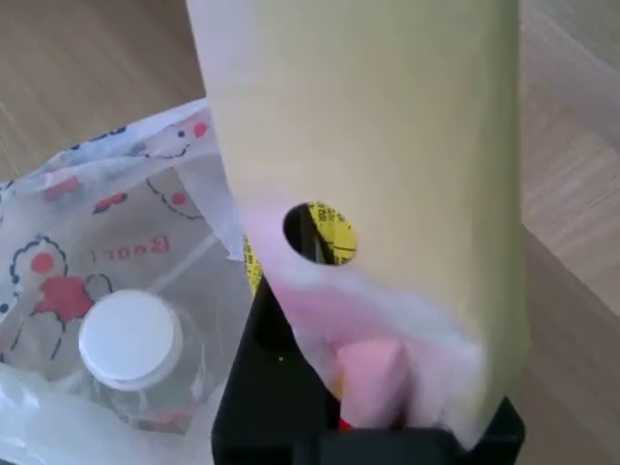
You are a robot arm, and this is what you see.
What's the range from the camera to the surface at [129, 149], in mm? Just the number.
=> 287
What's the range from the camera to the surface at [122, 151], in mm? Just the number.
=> 287
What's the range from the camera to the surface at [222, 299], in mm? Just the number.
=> 348
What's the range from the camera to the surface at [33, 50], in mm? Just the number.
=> 418
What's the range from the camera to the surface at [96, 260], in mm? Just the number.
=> 330
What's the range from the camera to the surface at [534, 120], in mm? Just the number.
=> 365
